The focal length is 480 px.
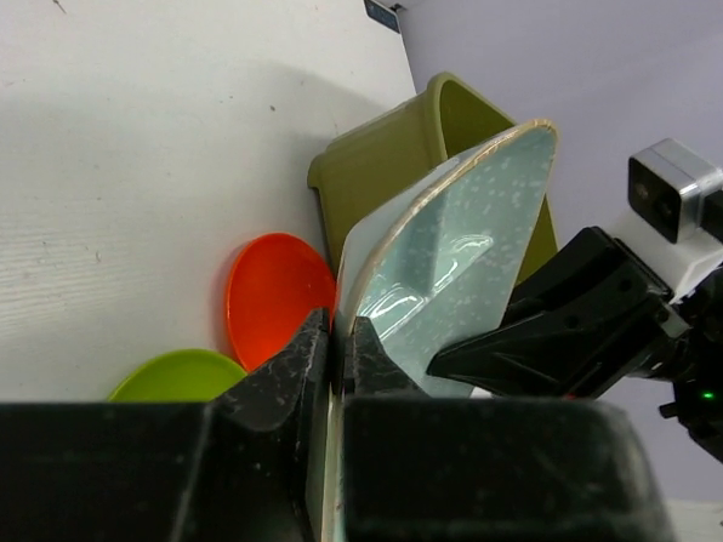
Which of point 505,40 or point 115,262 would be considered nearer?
point 115,262

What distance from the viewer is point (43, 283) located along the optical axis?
284 millimetres

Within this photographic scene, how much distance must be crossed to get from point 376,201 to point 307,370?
1.217 ft

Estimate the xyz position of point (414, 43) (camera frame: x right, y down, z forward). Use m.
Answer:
(0.096, -0.416, 0.865)

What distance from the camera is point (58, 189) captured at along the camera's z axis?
0.302m

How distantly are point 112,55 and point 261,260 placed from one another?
19.5cm

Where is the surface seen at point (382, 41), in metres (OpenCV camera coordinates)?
(0.033, -0.360, 0.744)

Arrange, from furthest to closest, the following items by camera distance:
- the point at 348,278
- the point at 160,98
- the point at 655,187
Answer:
the point at 160,98 → the point at 655,187 → the point at 348,278

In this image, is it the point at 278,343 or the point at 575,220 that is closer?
the point at 278,343

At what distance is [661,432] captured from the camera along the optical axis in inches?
28.78

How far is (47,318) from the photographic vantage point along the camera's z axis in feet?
0.928

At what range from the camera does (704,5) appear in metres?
0.647

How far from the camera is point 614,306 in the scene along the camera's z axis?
0.817 ft

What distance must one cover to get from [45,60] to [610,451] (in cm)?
38.9

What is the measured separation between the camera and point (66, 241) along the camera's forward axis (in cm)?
30.0

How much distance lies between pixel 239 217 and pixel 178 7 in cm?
19.0

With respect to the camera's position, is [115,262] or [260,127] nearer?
[115,262]

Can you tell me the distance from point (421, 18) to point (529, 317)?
0.753 meters

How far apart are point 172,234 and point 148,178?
0.148ft

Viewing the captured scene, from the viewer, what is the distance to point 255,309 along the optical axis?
41.2 centimetres

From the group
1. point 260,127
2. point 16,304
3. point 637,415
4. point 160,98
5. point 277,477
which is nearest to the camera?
point 277,477

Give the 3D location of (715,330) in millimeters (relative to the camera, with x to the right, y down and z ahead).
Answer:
(213, 36, 284)

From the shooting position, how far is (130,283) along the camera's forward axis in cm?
33.0
